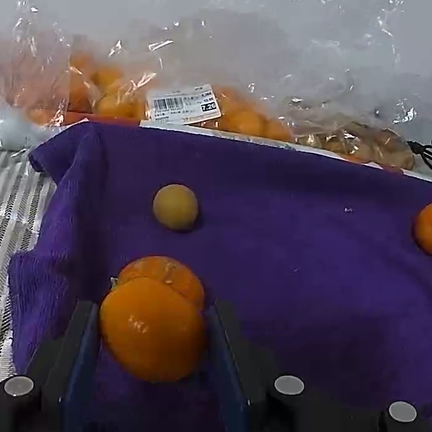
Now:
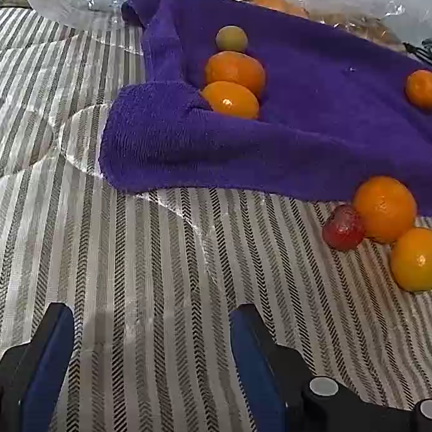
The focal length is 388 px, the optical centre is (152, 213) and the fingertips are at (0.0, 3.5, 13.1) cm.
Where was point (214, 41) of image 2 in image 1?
[150, 210]
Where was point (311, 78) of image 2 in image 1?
[287, 234]
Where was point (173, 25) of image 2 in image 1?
[83, 194]
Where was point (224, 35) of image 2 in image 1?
[164, 199]
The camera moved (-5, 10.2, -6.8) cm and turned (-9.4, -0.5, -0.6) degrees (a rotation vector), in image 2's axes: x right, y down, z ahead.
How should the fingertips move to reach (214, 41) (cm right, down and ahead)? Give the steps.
Same point in image 1: (150, 210)
Lens distortion: too large to triangulate
Depth by eye: about 30.0 cm
Right of the camera: about 5.2 cm
Down from the camera: about -14.4 cm
Offset = (right, down, depth) - fingertips = (5.2, -14.4, 30.0) - (0.0, 3.5, 13.1) = (5.2, -17.9, 16.9) cm
Would closing now pinch that exact spot? no
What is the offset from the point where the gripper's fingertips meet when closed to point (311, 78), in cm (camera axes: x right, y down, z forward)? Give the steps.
Same point in image 1: (287, 234)
Lens distortion: too large to triangulate
Depth by eye: about 30.4 cm
Right of the camera: about 13.9 cm
Down from the camera: about -11.8 cm
Offset = (right, down, depth) - fingertips = (13.9, -11.8, 30.4) - (0.0, 3.5, 13.1) = (13.9, -15.3, 17.3) cm
Would closing now pinch that exact spot? no
